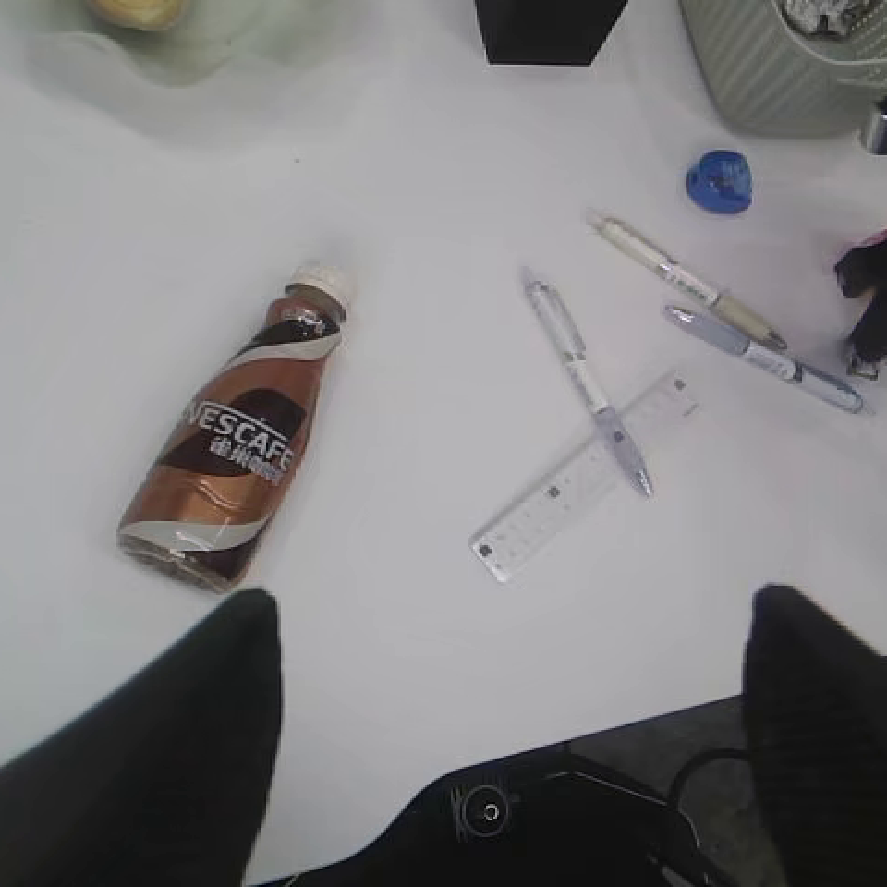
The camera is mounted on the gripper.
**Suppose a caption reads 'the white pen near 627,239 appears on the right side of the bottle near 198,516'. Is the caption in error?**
no

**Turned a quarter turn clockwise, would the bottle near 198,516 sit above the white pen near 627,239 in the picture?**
yes

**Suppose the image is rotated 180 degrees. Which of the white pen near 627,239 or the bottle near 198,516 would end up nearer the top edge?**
the bottle

